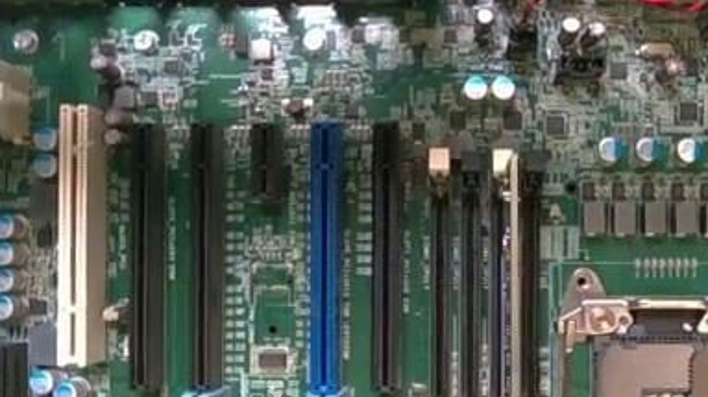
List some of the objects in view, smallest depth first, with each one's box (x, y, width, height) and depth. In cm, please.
1. white PCI slot: [55, 105, 52, 262]; 23.6 cm
2. black PCIe slot: [128, 124, 38, 267]; 24.2 cm
3. black RAM slot: [250, 124, 38, 79]; 24.4 cm
4. black RAM slot: [372, 122, 33, 273]; 24.6 cm
5. black PCIe slot: [190, 124, 36, 264]; 24.7 cm

